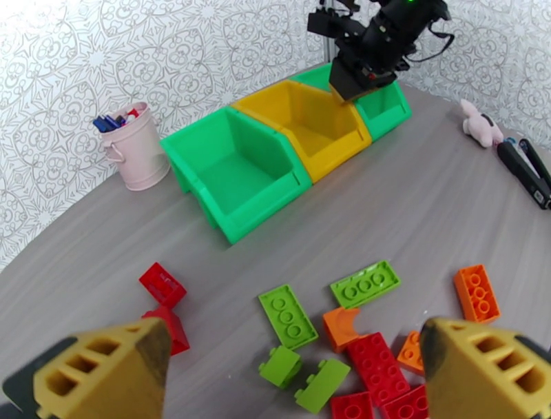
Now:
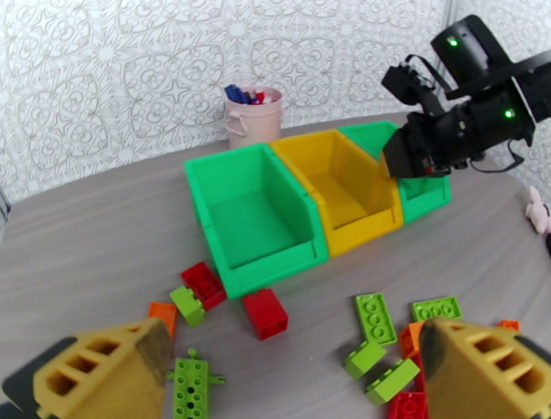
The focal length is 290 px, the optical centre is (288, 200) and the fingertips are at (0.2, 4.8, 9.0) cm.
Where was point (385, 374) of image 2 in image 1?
[307, 381]
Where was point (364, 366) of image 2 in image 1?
[277, 379]
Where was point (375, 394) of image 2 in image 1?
[300, 406]
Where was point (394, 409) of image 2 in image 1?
[333, 416]
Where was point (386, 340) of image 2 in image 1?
[304, 339]
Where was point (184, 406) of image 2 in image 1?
out of view
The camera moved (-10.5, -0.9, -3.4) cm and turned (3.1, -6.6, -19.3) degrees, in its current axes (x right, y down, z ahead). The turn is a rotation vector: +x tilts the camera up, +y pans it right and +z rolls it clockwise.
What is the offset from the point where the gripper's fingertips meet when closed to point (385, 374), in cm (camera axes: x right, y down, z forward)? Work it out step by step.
In image 1: (307, 381)
Lens distortion: too large to triangulate
Depth ≈ 22.0 cm
Right of the camera ≈ 9.1 cm
Down from the camera ≈ 16.3 cm
Offset = (right, down, depth) − fingertips = (9.1, 16.3, 22.0) − (0.2, 4.8, 9.0) = (8.9, 11.5, 13.0) cm
Between the fingers? no
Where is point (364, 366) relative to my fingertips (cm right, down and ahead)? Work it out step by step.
In image 1: (277, 379)
Lens distortion: too large to triangulate
Depth ≈ 22.3 cm
Right of the camera ≈ 6.9 cm
Down from the camera ≈ 15.2 cm
Offset = (right, down, depth) − fingertips = (6.9, 15.2, 22.3) − (0.2, 4.8, 9.0) = (6.7, 10.4, 13.3) cm
Between the fingers? no
